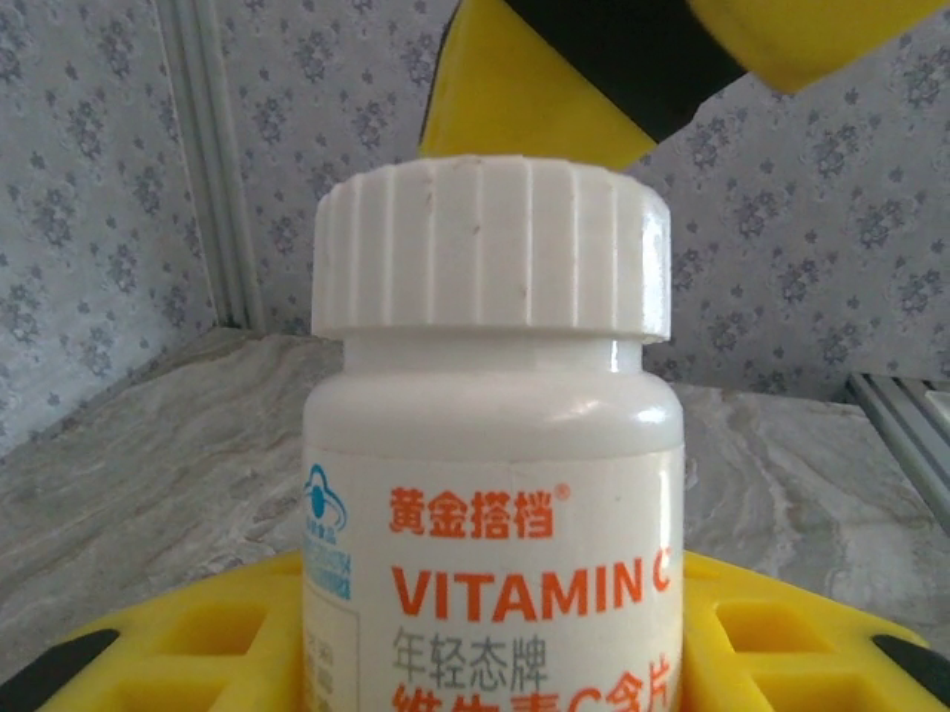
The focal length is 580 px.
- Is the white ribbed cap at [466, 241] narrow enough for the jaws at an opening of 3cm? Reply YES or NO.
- YES
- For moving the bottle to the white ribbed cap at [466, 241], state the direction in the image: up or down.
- up
